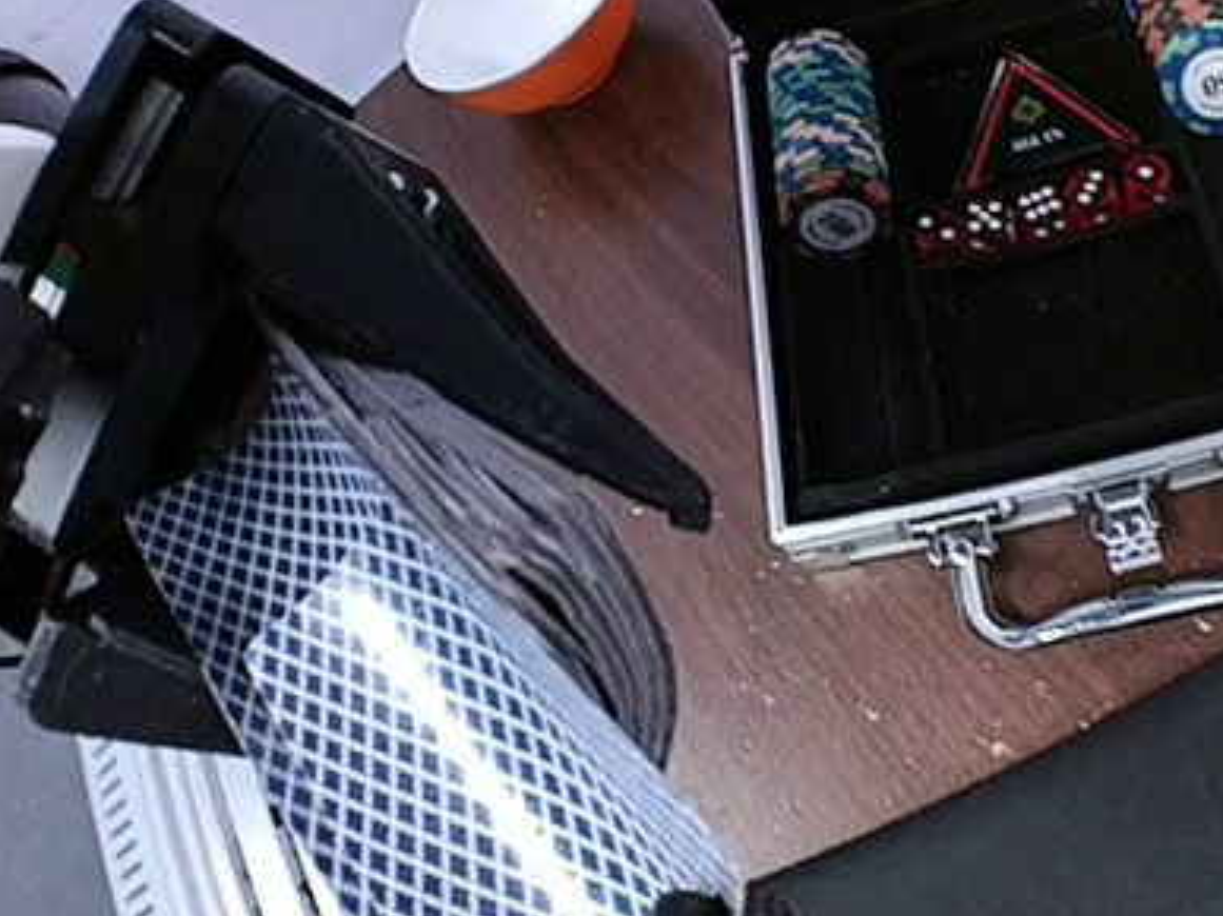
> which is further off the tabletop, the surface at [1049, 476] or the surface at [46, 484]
The surface at [46, 484] is higher.
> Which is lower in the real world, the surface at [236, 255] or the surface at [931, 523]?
It's the surface at [931, 523].
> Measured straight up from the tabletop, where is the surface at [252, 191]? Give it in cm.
It's 24.9 centimeters up.
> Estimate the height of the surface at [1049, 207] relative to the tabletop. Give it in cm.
It's 2.1 centimeters up.
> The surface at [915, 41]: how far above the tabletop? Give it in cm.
It's 2.3 centimeters up.
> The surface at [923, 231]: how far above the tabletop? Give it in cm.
It's 2.1 centimeters up.
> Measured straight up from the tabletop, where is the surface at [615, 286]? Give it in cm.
It's 0.0 centimeters up.
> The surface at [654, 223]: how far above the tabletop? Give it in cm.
Its height is 0.0 centimeters.
